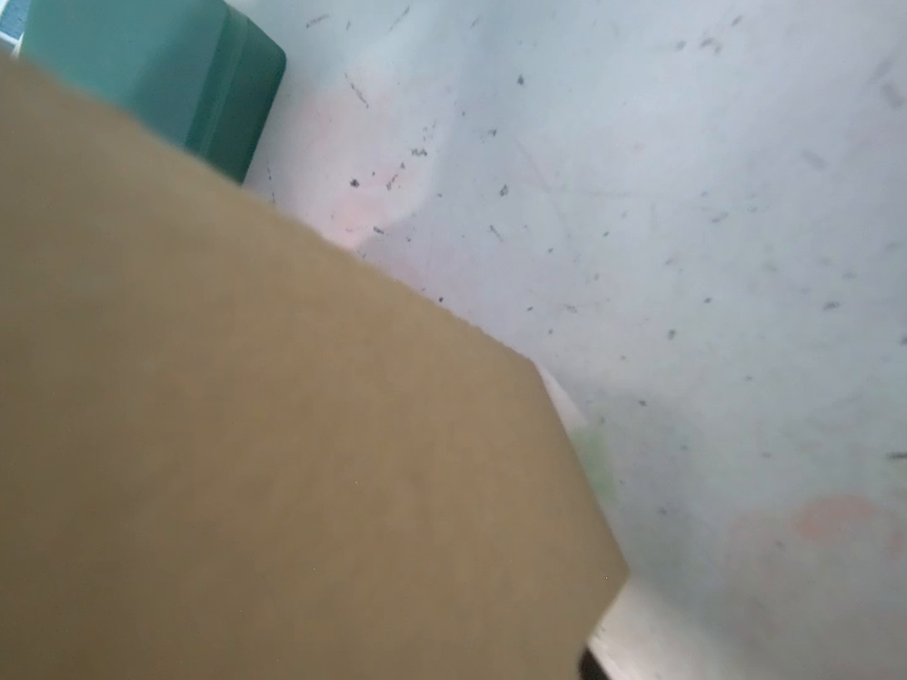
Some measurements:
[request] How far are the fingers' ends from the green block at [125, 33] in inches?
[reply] 9.4 inches
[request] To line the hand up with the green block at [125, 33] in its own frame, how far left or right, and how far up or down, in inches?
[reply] 5.0 inches to the left / 4.8 inches up
